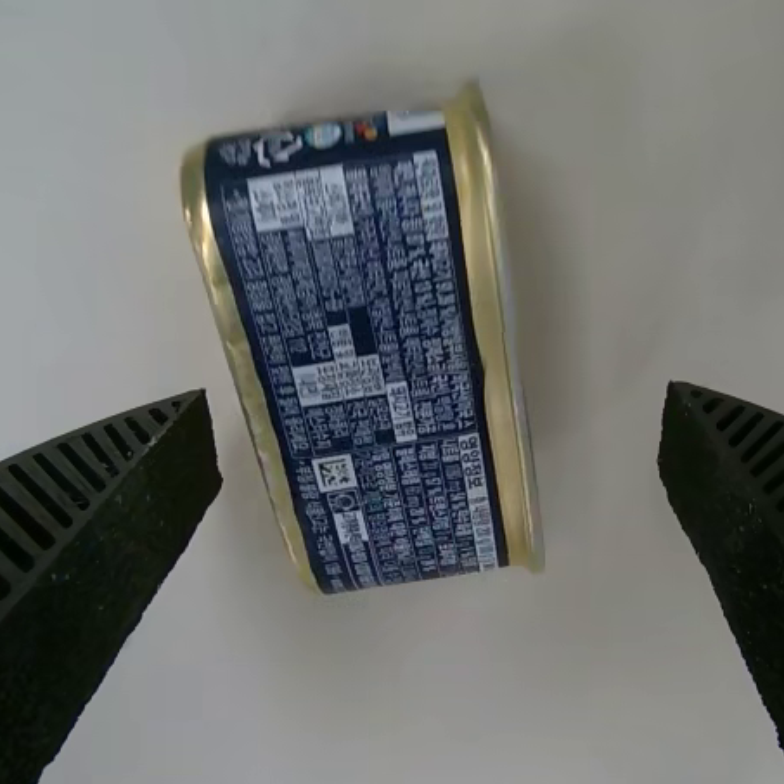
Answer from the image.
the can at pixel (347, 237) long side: 87mm
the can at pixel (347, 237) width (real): 50mm
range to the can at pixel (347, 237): 109mm
